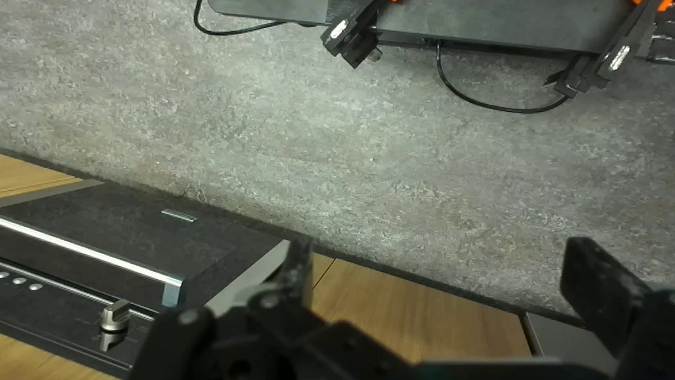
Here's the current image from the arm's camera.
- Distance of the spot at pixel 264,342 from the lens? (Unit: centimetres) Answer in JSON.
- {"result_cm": 10.9}
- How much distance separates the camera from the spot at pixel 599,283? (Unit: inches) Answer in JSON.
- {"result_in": 5.3}
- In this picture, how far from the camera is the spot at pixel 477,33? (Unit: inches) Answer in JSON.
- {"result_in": 16.7}
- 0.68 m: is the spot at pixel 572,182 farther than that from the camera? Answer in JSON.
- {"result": true}
